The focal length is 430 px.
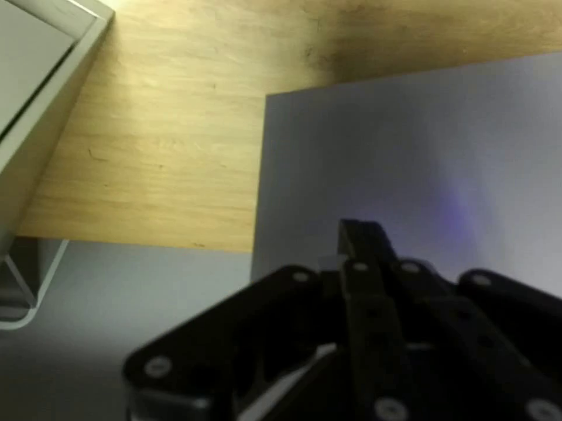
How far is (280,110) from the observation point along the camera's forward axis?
0.301 m

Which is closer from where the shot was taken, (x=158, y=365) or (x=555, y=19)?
(x=158, y=365)

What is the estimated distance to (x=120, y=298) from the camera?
1.255 meters

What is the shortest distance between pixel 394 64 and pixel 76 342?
1087 mm

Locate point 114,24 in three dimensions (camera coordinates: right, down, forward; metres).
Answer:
(-0.243, -0.272, 0.623)

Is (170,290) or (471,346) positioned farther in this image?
(170,290)

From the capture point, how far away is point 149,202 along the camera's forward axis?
0.893 meters

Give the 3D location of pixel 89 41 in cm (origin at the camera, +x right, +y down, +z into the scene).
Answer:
(-24.3, -21.4, 54.2)

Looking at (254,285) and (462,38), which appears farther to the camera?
(462,38)

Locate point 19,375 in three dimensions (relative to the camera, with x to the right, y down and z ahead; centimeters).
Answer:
(-70.3, 44.3, 114.0)

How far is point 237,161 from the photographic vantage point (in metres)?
0.805

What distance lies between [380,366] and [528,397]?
24 millimetres

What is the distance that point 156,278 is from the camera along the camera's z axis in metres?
1.284

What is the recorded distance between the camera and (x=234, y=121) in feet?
2.430

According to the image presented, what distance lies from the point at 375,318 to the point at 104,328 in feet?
4.151

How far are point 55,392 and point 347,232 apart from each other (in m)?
1.233

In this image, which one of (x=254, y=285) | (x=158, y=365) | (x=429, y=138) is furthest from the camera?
(x=429, y=138)

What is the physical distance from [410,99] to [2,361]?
4.320 feet

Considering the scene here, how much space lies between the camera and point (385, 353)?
8.4 cm

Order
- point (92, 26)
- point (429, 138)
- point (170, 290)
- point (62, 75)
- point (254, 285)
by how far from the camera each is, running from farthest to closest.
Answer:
point (170, 290)
point (92, 26)
point (62, 75)
point (429, 138)
point (254, 285)

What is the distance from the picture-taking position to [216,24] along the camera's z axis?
24.53 inches

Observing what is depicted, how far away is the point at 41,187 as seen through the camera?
2.847ft

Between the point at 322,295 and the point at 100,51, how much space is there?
2.168ft
